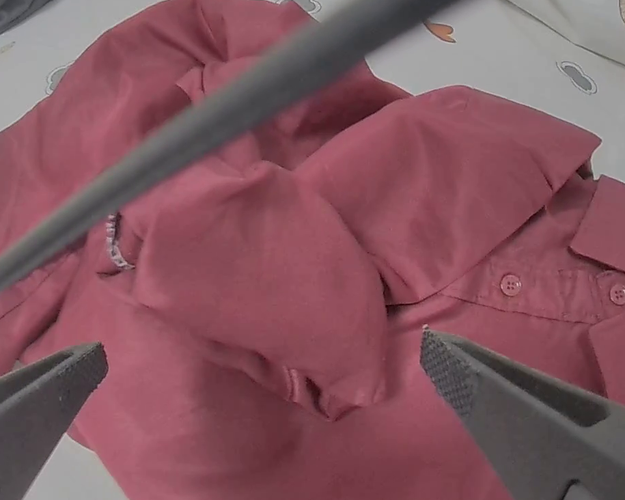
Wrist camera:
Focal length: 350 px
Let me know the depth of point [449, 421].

150 millimetres

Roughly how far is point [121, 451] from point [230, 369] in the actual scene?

56 millimetres

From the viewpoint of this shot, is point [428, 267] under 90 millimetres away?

nope

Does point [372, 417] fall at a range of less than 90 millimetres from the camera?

nope

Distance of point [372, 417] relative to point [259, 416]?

48 millimetres

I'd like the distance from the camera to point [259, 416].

135 millimetres

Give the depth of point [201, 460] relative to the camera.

120 millimetres

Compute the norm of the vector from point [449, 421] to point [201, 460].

102 millimetres

